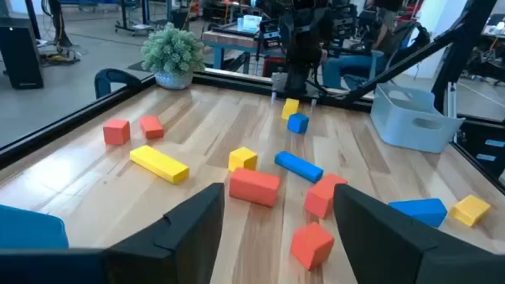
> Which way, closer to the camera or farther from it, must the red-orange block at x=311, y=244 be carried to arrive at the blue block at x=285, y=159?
Farther
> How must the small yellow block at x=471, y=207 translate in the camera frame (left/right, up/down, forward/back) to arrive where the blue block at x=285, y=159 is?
25.8 centimeters to the left / 6.6 centimeters up / 5.5 centimeters forward
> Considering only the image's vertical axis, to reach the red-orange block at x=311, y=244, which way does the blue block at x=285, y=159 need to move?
Down
